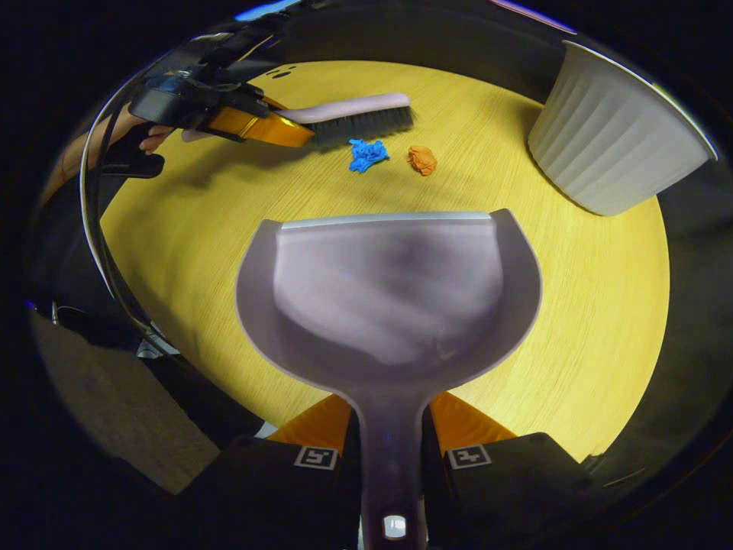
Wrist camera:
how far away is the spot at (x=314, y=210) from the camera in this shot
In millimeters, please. 243
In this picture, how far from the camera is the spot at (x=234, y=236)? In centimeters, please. 25
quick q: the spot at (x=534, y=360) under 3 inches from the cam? no
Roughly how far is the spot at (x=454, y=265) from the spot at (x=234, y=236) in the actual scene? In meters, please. 0.23
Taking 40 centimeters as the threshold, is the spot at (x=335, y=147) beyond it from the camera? no
